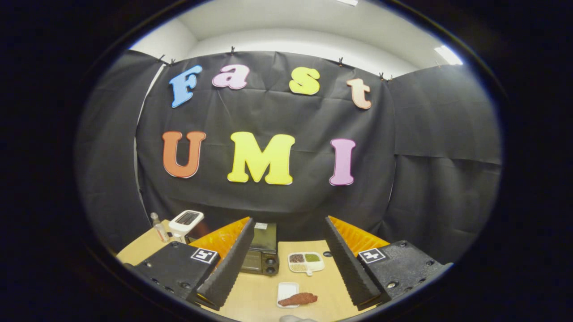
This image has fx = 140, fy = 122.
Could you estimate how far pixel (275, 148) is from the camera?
77.1 centimetres.

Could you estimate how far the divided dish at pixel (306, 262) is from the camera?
49.6 centimetres.

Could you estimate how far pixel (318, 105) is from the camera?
78.6 centimetres.

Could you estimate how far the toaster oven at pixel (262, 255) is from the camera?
35.6 centimetres.

